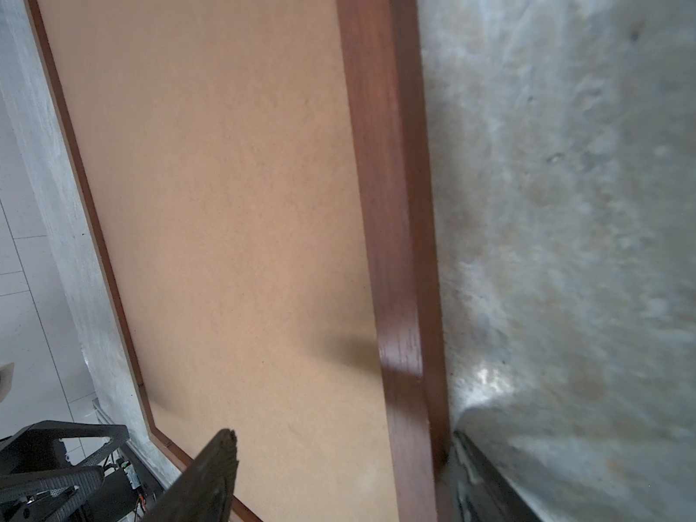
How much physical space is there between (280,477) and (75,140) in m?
0.325

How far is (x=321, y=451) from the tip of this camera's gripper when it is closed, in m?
0.053

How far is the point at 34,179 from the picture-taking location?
0.519 metres

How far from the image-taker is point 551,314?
0.073 metres

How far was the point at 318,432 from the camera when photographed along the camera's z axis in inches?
5.22

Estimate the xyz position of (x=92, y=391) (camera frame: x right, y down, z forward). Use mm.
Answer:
(-593, 282, 655)

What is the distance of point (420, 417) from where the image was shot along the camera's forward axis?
0.090 metres

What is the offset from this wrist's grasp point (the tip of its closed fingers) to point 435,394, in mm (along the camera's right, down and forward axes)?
(30, -16, 0)

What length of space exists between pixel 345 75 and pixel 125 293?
30.2cm

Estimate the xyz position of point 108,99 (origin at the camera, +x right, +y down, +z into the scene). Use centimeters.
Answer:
(-15.9, -10.0, 20.0)

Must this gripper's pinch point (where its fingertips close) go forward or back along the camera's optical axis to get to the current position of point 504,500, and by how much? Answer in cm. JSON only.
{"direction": "back", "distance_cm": 2.8}

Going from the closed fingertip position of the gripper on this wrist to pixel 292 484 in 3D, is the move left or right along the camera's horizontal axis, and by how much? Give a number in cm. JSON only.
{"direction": "left", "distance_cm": 2.9}

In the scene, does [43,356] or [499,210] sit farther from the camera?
[43,356]

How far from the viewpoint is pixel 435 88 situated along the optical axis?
81mm

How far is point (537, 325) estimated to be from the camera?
0.248 ft

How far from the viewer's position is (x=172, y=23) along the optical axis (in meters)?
0.136

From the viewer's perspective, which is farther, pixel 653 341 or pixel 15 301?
pixel 15 301

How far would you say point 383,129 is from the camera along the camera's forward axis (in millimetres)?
82

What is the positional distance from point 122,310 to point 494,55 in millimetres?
362

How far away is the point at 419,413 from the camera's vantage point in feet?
0.297

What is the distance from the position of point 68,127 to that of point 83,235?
15.1 centimetres

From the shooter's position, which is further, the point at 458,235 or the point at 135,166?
the point at 135,166

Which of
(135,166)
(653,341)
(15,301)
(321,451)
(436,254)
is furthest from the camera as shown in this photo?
(15,301)

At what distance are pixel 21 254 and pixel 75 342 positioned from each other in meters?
0.199

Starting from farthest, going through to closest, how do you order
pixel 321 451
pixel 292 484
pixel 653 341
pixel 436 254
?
1. pixel 292 484
2. pixel 321 451
3. pixel 436 254
4. pixel 653 341

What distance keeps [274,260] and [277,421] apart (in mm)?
84

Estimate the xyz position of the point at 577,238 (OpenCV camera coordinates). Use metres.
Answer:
(0.053, -0.005, 0.068)
